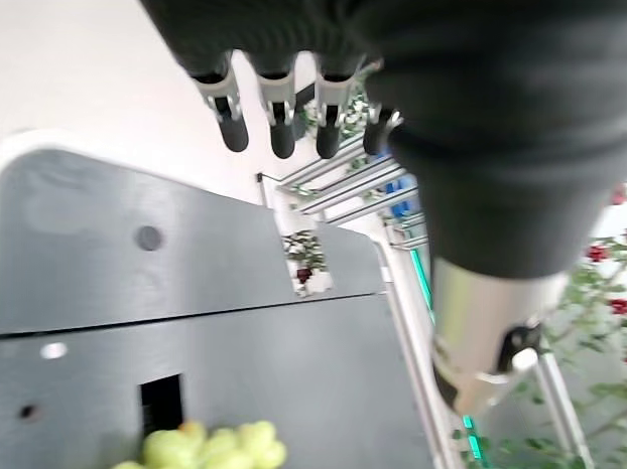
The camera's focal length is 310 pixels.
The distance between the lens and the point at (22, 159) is 23.8 centimetres.
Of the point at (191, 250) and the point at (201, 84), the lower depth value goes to the point at (201, 84).
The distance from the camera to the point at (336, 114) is 15.8 centimetres.
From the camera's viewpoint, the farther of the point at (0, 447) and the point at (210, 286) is the point at (210, 286).
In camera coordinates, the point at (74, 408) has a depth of 20.5 centimetres.
